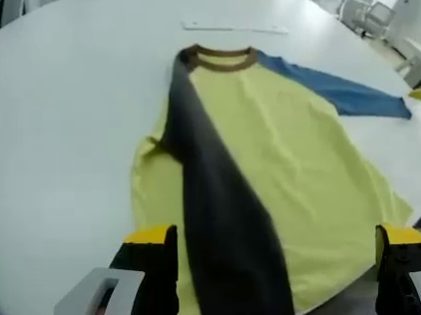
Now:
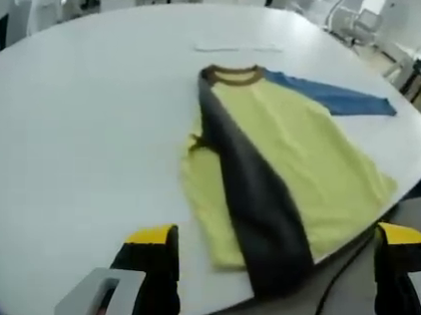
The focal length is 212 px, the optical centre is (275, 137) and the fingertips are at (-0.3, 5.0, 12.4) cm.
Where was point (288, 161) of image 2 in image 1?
[275, 177]
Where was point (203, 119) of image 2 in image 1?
[168, 115]
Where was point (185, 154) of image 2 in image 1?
[136, 162]
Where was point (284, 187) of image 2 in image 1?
[264, 214]
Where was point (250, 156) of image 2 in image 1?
[221, 168]
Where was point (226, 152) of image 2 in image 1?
[191, 161]
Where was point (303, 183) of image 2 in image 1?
[291, 209]
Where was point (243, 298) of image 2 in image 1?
out of view
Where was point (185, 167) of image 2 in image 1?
[134, 181]
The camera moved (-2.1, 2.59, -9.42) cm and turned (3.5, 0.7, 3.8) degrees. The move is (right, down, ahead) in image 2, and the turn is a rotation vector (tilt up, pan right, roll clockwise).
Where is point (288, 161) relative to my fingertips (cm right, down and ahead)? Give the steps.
In image 1: (275, 177)
Lens distortion: small
Corrected for the turn = (275, 177) rotated by (-3.5, -0.7, -3.8) degrees = (276, 191)
Parallax in y = 191 - 161 = 30 px
Pixels from centre = 191 - 137 = 54 px
Depth = (focal length * move down - pixels from centre * move ahead) / parallax = (212 * 2.59 - 54 * (-9.42)) / 30 = (549.08 - (-508.68)) / 30 = 1057.76 / 30 = 35.3 cm
Right of the camera ~ 2.3 cm
Down from the camera ~ 4.1 cm
Offset = (right, down, depth) - fingertips = (2.3, 4.1, 35.3) - (-0.3, 5.0, 12.4) = (2.6, -0.9, 22.9) cm
Would closing now pinch that exact spot? no
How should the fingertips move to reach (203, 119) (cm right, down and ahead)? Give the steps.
In image 1: (168, 115)
Lens distortion: too large to triangulate
Depth ~ 35.0 cm
Right of the camera ~ -12.4 cm
Down from the camera ~ -3.2 cm
Offset = (right, down, depth) - fingertips = (-12.4, -3.2, 35.0) - (-0.3, 5.0, 12.4) = (-12.1, -8.2, 22.6) cm
Would closing now pinch that exact spot? no
